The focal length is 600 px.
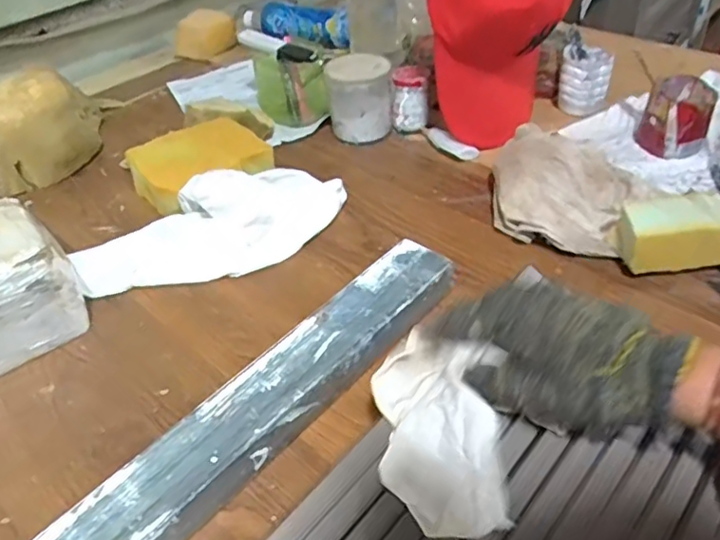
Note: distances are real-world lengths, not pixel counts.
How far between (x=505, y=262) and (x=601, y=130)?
0.889ft

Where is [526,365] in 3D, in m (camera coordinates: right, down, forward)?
(0.103, 0.059, 0.369)

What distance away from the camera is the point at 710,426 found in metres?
0.326

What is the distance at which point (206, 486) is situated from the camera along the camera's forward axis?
0.398 meters

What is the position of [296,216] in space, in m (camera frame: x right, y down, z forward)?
(-0.067, -0.057, 0.639)

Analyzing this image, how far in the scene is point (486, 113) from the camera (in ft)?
2.419

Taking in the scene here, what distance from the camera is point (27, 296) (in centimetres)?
50.3

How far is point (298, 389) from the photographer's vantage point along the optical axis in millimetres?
447

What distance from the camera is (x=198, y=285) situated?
0.603 meters

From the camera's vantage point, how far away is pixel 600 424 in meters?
0.354

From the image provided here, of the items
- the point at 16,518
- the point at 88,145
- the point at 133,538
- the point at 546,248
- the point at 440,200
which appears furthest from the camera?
the point at 88,145

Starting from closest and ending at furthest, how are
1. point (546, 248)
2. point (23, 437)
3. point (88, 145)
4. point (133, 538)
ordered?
point (133, 538) → point (23, 437) → point (546, 248) → point (88, 145)

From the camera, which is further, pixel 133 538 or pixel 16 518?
pixel 16 518

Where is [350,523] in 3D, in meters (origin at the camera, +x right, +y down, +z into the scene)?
(-0.005, 0.150, 0.355)

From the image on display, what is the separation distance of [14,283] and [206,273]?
17.1 centimetres

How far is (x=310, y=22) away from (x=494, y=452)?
0.900 metres

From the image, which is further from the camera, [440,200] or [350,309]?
[440,200]

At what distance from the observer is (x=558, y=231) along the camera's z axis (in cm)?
58.8

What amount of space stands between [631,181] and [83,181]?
671 mm

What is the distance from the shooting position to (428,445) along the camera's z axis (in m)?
0.369

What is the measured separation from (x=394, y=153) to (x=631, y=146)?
0.294 metres

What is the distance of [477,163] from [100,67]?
0.743 m
